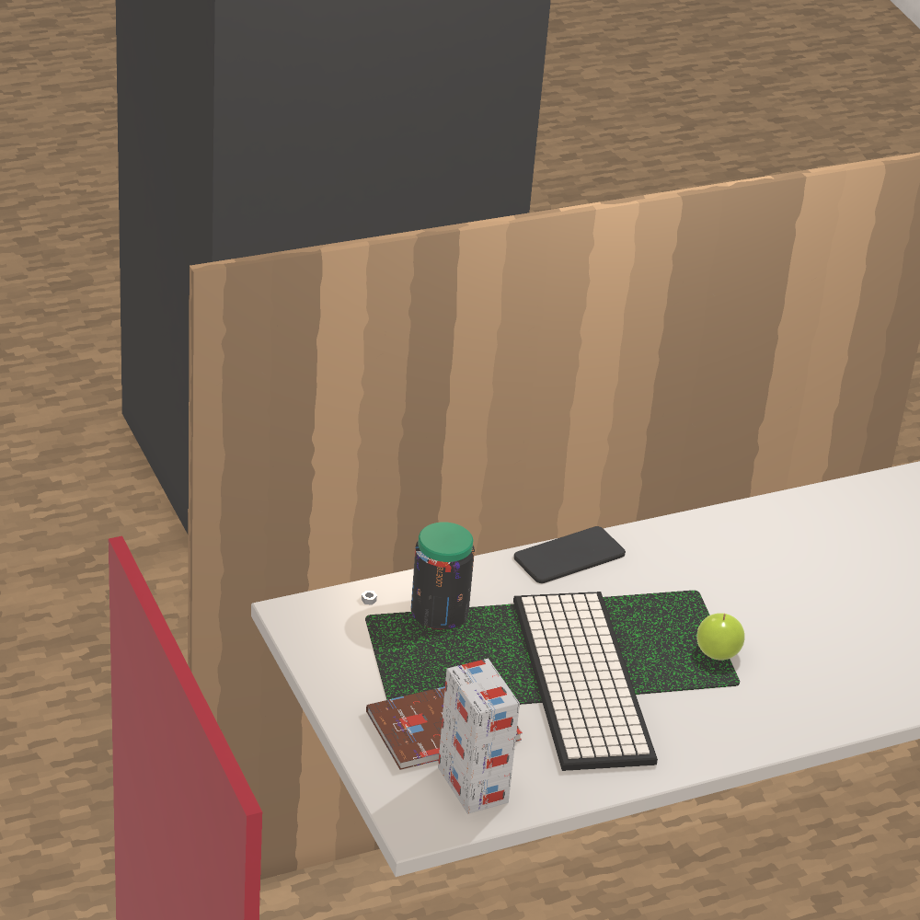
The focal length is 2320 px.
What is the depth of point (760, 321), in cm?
376.4
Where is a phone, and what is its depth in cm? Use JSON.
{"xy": [569, 554], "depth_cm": 346.7}
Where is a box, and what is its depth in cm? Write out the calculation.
Location: (477, 735)
Opposite edges: (471, 813), (485, 659)
Size in pixels = sqrt((485 - 471)^2 + (813 - 659)^2) = 155 px
Actual size ≈ 20.2 cm
Distance from the camera = focal length * actual size / size in pixels = 2320 * 20.2 / 155 = 302.3 cm
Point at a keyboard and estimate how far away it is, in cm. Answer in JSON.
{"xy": [583, 682], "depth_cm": 321.8}
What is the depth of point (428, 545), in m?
3.244
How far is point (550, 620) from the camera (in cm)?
332.5
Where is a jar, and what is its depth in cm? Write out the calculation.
Location: (442, 575)
Opposite edges: (438, 629), (447, 522)
Size in pixels = sqrt((447 - 438)^2 + (629 - 522)^2) = 107 px
Actual size ≈ 15.3 cm
Distance from the camera = focal length * actual size / size in pixels = 2320 * 15.3 / 107 = 331.7 cm
